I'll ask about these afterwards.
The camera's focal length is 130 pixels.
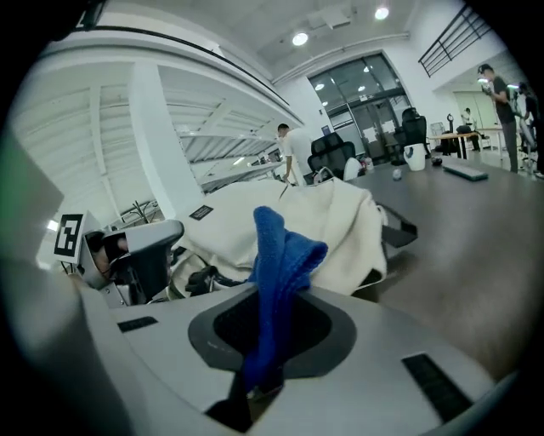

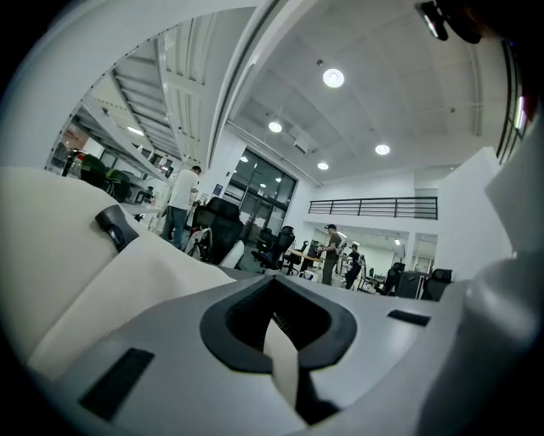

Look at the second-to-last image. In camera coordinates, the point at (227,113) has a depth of 1.81 m.
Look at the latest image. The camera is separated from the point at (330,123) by 4.30 m.
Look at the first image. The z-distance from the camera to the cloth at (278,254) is 0.09 m.
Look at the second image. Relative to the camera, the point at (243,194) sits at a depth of 5.77 m.
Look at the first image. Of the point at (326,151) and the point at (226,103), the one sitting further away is the point at (226,103).
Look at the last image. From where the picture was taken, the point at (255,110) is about 4.76 m away.
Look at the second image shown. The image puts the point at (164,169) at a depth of 3.94 m.
